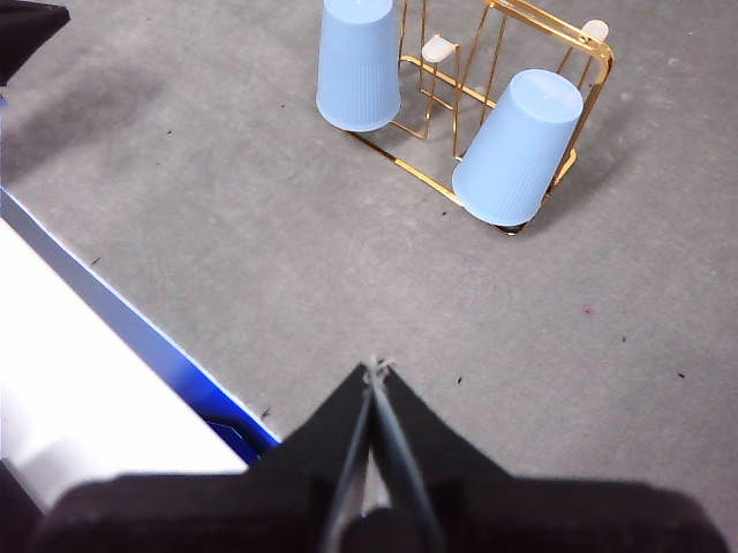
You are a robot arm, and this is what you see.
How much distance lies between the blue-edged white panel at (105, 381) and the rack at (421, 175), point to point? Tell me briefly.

Roughly 33.5 centimeters in a straight line.

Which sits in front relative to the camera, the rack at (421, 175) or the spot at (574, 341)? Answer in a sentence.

The spot at (574, 341) is closer to the camera.

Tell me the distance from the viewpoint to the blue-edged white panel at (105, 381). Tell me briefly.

Estimated at 41.6 centimeters.

